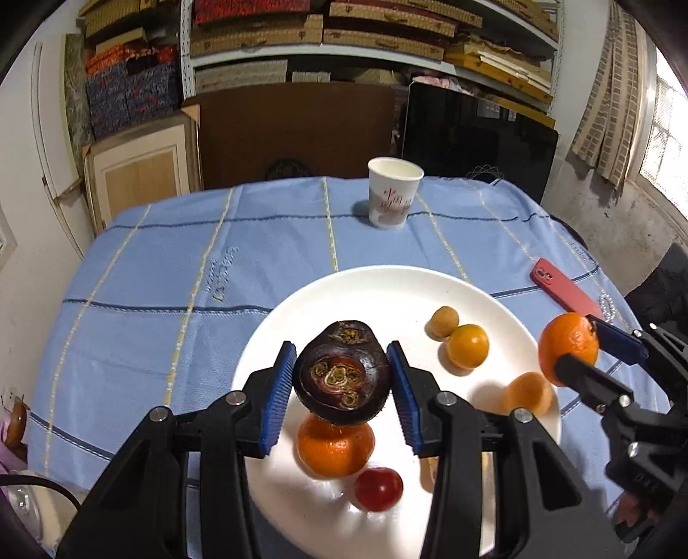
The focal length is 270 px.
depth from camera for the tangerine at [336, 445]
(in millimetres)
126 millimetres

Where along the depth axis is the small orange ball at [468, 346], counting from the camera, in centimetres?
18.8 centimetres

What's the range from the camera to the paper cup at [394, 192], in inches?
12.2 inches

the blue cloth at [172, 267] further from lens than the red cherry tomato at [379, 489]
Yes

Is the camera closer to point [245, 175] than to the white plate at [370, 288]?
No

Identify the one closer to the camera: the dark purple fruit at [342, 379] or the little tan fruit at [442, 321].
The dark purple fruit

